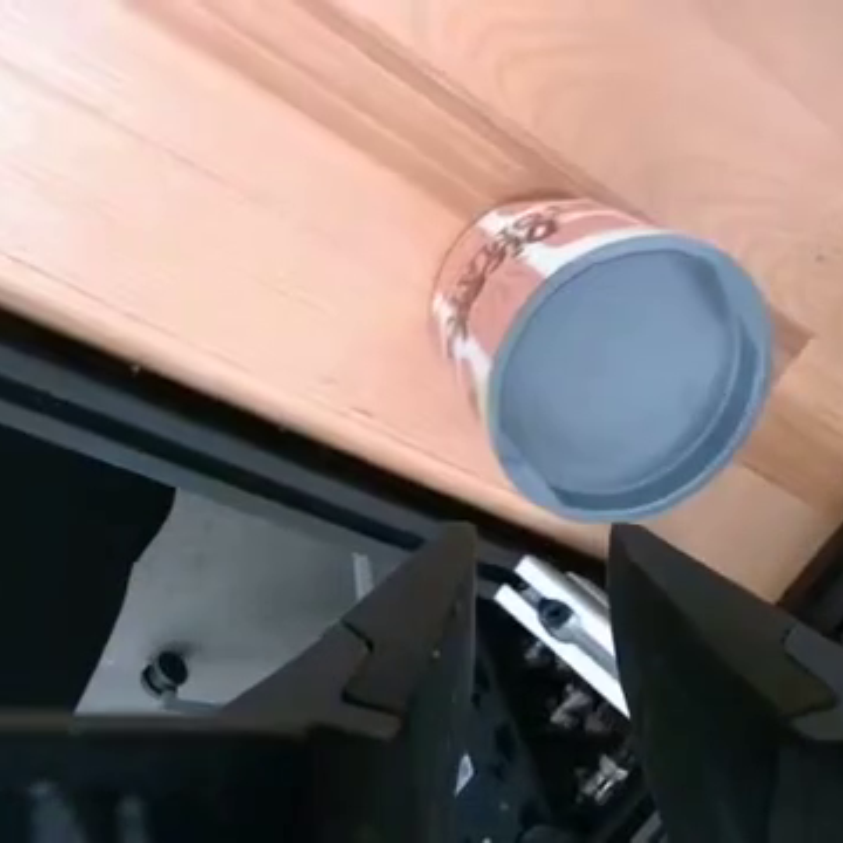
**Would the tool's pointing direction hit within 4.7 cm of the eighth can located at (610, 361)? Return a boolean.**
True

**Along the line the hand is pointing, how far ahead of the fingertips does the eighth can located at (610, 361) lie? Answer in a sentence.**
In the gripper's forward direction, the gap from the tips to the eighth can located at (610, 361) measures 2.0 in.

